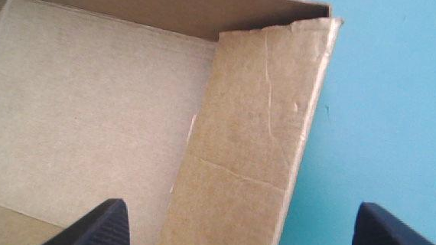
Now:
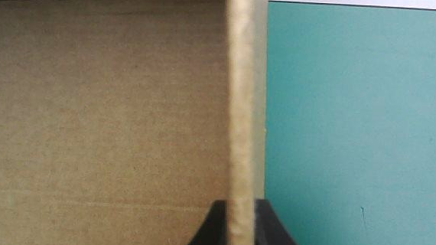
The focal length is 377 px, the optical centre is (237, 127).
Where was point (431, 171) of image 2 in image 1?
[397, 62]
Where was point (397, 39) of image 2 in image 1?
out of view
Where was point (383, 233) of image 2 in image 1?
[347, 134]
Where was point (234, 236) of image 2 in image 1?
moved
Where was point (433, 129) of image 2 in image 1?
[400, 13]
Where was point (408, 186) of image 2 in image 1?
[374, 80]
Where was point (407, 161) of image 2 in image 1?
[372, 52]
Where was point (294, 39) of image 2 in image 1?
out of view
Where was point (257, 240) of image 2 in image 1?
on the gripper
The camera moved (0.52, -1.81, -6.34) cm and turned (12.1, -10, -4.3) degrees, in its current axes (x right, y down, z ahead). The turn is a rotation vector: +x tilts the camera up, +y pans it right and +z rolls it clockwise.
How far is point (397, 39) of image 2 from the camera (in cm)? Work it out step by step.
Match in image 1: out of view, so can't triangulate
Depth ~ 39.0 cm
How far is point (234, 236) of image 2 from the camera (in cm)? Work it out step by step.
Match in image 1: it moved, so can't triangulate
Depth ~ 8.3 cm
